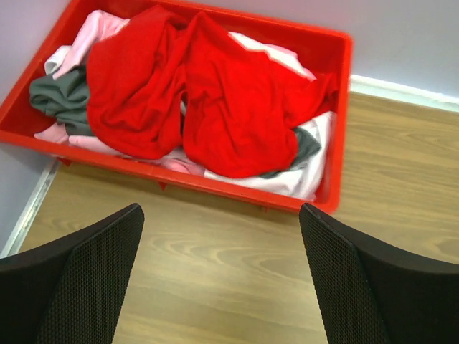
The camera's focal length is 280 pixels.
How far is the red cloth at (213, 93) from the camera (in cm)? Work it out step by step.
Actual size ≈ 31.2 cm
Opposite edges: (87, 67), (314, 115)
Size in pixels = √((314 − 87)² + (115 − 67)²) = 232 px
Depth = focal length × actual size / size in pixels = 280 × 31.2 / 232 = 37.7 cm
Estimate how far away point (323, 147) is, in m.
0.358
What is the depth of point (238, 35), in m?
0.449
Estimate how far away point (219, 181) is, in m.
0.325
